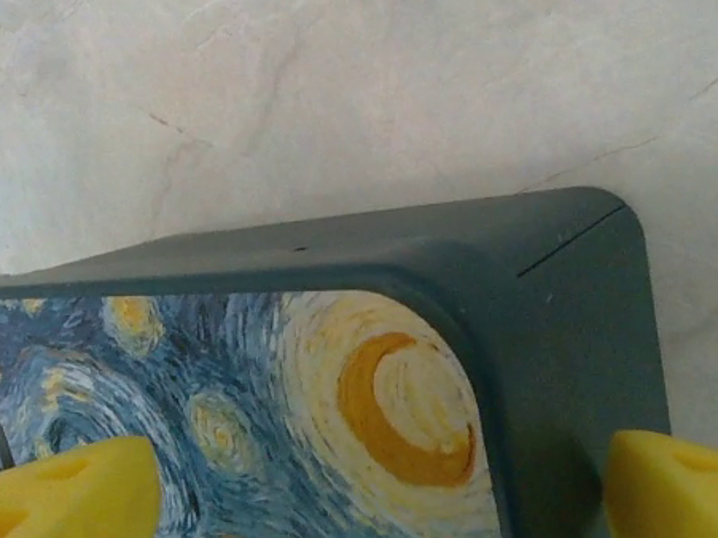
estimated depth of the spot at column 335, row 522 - 89mm
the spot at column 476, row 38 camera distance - 136mm
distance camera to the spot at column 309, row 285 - 80mm
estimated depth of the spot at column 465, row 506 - 74mm
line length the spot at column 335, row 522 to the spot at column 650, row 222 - 84mm
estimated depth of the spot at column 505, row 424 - 70mm
